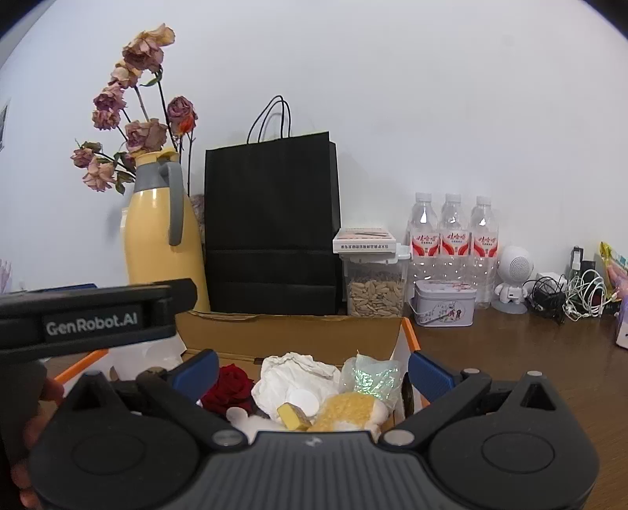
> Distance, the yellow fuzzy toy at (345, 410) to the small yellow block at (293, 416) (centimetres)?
The vector from the yellow fuzzy toy at (345, 410) to the small yellow block at (293, 416) has a length of 4.0 cm.
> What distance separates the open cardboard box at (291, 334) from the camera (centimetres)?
The range from the camera to the open cardboard box at (291, 334) is 36.3 cm.
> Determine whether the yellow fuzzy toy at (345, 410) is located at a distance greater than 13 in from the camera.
Nope.
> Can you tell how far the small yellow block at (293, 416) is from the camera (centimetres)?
In this image, the depth of the small yellow block at (293, 416) is roughly 19.5 cm.
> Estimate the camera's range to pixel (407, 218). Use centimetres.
Pixel (407, 218) sits 56.6 cm from the camera.
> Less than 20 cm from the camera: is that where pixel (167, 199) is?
Nope.
